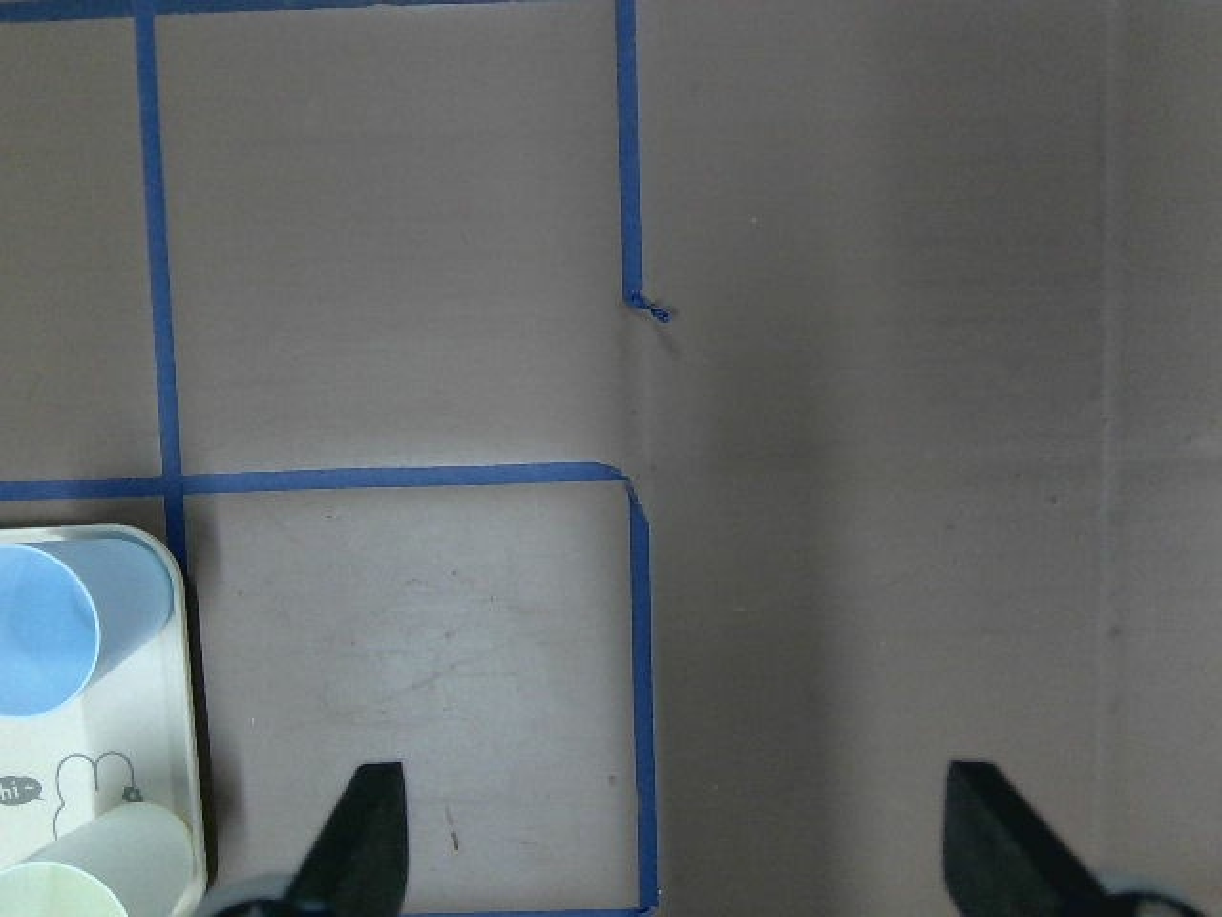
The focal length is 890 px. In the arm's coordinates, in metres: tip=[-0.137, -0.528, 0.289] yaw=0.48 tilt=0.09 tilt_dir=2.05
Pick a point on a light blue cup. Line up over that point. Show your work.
Light blue cup: at (52, 635)
Where the gripper would land: (645, 559)
Error right in the picture ≈ -0.294 m
Error up in the picture ≈ -0.028 m
Picture right, in the arm's axes = (cos(yaw), sin(yaw)) = (cos(0.48), sin(0.48)) = (0.887, 0.462)
Picture up, in the arm's axes = (-sin(yaw), cos(yaw)) = (-0.462, 0.887)
Move = error right · picture right + error up · picture up = -0.294 · (0.887, 0.462) + (-0.028) · (-0.462, 0.887) = (-0.248, -0.161) m
Target = tip + move = (-0.137, -0.528) + (-0.248, -0.161) = (-0.385, -0.689) m
Length of the move = √((-0.248)² + (-0.161)²) = 0.296 m
Lined up before moving (within 0.02 m)? 0.296 ≥ 0.02, so no
